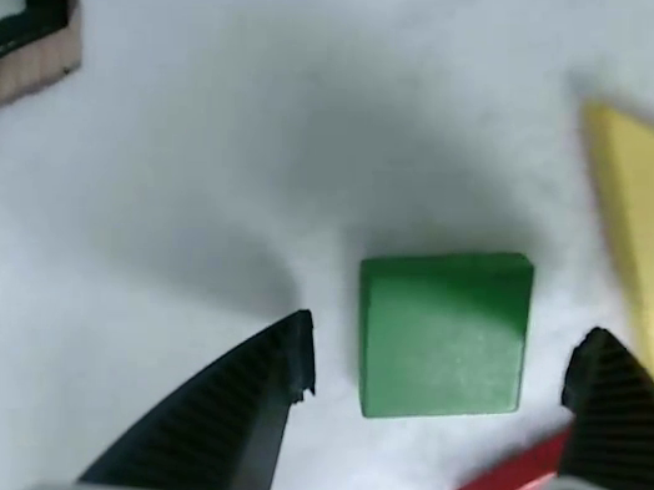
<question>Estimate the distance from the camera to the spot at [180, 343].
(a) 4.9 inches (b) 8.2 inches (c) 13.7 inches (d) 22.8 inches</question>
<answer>a</answer>
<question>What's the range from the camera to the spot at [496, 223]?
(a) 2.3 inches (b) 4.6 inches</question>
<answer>b</answer>
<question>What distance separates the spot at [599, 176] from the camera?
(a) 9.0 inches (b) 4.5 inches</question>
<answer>b</answer>
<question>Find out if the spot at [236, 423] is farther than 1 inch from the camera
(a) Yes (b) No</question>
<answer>a</answer>
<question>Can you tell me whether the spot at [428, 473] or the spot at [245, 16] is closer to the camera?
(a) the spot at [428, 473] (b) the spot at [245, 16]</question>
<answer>b</answer>
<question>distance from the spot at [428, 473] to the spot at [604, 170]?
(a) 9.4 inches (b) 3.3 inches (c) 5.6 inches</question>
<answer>b</answer>
